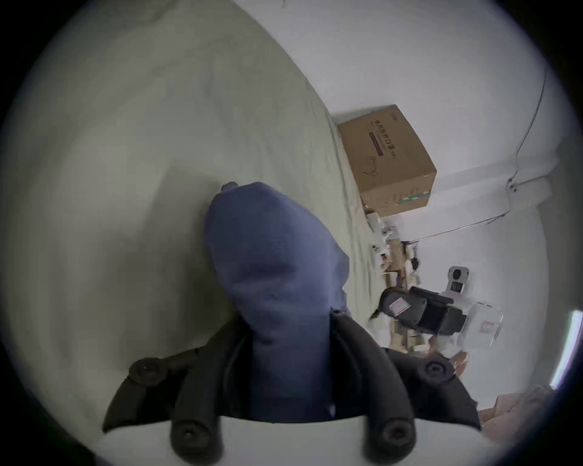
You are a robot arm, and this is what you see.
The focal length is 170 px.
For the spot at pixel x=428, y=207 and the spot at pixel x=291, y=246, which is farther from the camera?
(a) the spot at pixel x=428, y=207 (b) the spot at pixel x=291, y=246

(a)

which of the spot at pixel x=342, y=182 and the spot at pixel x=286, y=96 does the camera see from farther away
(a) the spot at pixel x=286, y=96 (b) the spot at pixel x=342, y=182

(b)

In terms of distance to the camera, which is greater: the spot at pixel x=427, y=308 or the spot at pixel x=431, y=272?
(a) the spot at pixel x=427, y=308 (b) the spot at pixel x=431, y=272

(b)

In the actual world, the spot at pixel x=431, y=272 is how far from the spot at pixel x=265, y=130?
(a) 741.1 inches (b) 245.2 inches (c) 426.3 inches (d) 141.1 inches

(d)

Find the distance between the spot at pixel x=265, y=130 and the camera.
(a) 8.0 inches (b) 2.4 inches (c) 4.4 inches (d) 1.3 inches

(a)

